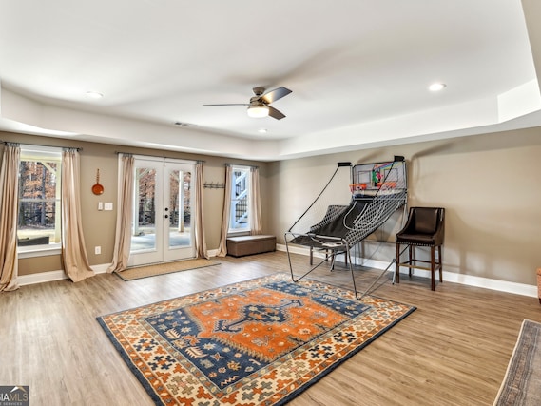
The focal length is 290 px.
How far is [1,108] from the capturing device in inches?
136

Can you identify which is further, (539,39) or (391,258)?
(391,258)

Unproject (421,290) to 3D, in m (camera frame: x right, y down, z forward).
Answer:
(2.21, 1.28, 4.16)

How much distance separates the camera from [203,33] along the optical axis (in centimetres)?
235

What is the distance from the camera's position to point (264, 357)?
7.90 ft

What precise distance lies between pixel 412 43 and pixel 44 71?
3660mm

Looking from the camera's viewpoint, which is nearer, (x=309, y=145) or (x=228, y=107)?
(x=228, y=107)

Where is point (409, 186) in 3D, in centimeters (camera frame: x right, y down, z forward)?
(252, -29, 518)

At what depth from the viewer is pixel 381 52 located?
263 centimetres

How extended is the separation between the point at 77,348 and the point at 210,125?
12.8 feet

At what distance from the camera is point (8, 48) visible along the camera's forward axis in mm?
2548

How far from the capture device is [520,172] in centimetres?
404

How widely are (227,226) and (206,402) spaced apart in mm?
5132

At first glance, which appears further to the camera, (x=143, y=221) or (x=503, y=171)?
(x=143, y=221)

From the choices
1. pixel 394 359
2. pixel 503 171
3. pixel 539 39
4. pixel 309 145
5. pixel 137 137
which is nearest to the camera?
pixel 539 39

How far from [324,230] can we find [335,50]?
11.0 feet

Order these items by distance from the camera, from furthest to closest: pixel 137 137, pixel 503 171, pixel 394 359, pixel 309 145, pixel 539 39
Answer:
1. pixel 309 145
2. pixel 137 137
3. pixel 503 171
4. pixel 394 359
5. pixel 539 39

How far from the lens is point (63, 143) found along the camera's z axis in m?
4.80

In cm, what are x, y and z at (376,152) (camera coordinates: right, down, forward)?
(209, -99, 561)

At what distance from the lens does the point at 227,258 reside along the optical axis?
257 inches

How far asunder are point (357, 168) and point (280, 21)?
410cm

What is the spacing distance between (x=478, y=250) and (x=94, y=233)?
6.40 meters

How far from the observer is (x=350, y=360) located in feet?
7.78
